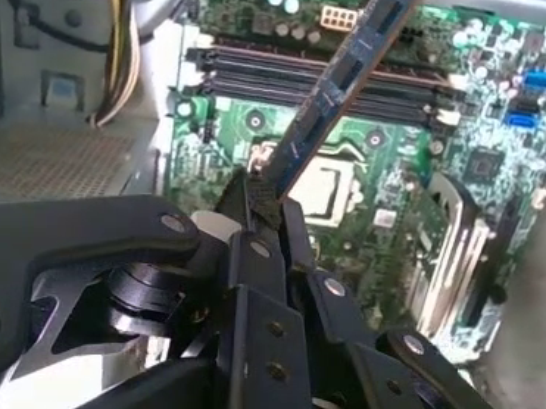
The spot at pixel column 393, row 147 is at a depth of 37 cm.
The spot at pixel column 89, row 349 appears at a camera distance of 10 cm.
In camera coordinates, the spot at pixel column 19, row 315 has a depth of 7 cm.
Looking through the camera, the spot at pixel column 331, row 383 is about 10 cm away.
Checking the spot at pixel column 65, row 262 against the spot at pixel column 196, row 118, the farther from the camera turns out to be the spot at pixel column 196, row 118.
The distance from the camera to the spot at pixel column 387, row 367 is 10 cm.
